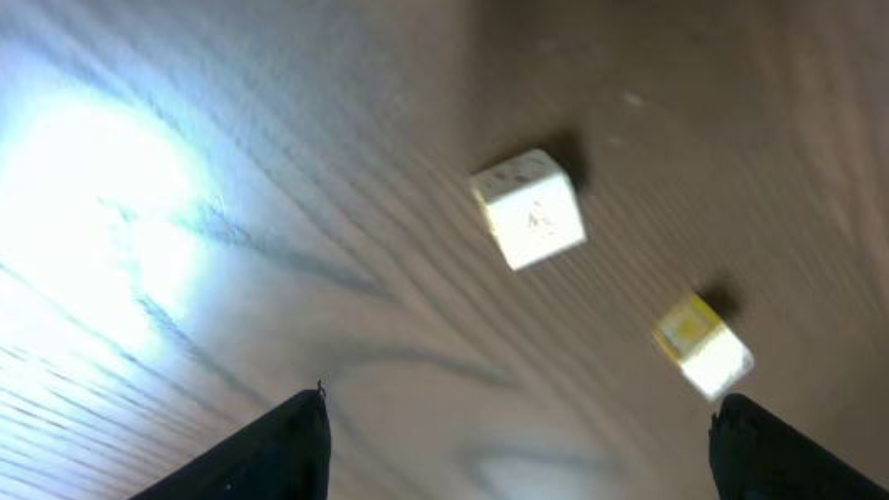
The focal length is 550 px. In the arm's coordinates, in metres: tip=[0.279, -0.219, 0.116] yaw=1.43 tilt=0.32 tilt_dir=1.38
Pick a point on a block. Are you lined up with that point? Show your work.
Block: pixel (523, 189)
Going straight down, the gripper lands at: (413, 169)
Error right in the image ≈ 0.033 m
Error up in the image ≈ 0.001 m
Image right, in the arm's axes = (cos(yaw), sin(yaw)) = (cos(1.43), sin(1.43)) = (0.140, 0.990)
Image up, in the arm's axes = (-sin(yaw), cos(yaw)) = (-0.990, 0.140)
Move = error right · image right + error up · image up = 0.033 · (0.140, 0.990) + 0.001 · (-0.990, 0.140) = (0.004, 0.033) m
Target = tip + move = (0.279, -0.219) + (0.004, 0.033) = (0.283, -0.186) m
Length of the move = √(0.004² + 0.033²) = 0.033 m
Lined up (within 0.02 m)? 0.033 ≥ 0.02, so no
